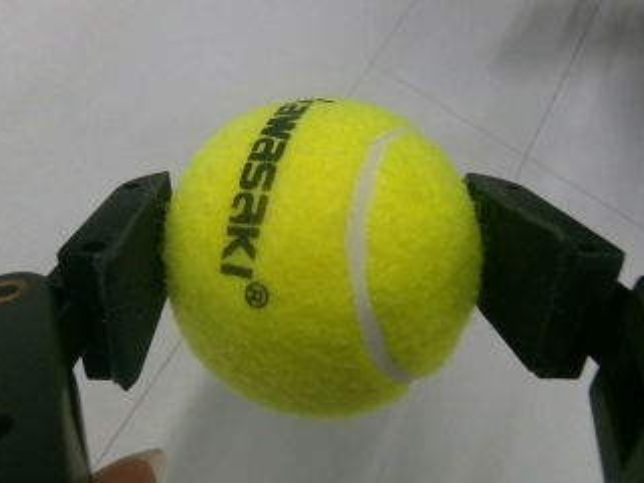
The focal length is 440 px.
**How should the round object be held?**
Grip it gently but firmly from opposite sides so it doesn't slip or roll away.

**If I'm looking through this camera, how far away is the ball at (323, 254)? Use mm.**
Roughly 76 millimetres.

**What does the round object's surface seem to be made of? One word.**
Felt

**What's the distance from my viewpoint to the point at (288, 371)? Use mm.**
Roughly 81 millimetres.

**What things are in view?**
A yellow tennis ball between two black gripper jaws, a fingertip at the bottom edge, and a pale tiled surface behind.

